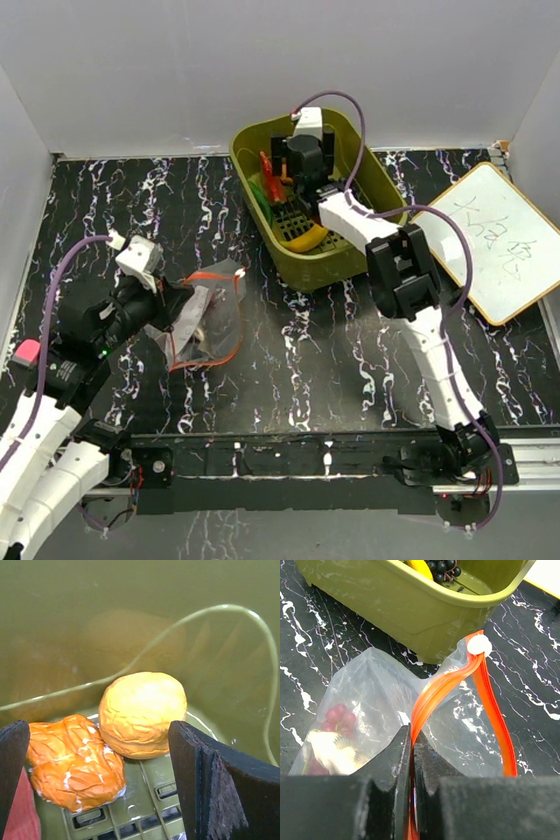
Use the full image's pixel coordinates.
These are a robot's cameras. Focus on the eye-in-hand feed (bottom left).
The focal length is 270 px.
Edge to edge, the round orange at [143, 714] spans 0.056 m.
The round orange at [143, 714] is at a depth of 0.160 m.
